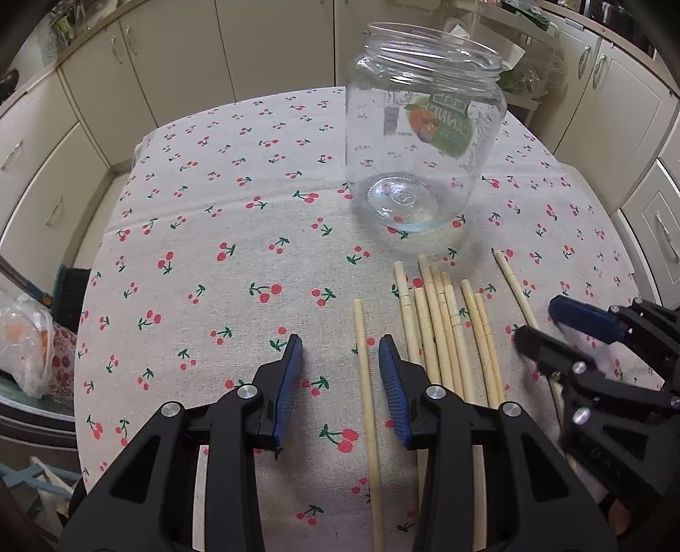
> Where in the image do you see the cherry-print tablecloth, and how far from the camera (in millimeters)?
(191, 255), 157 mm
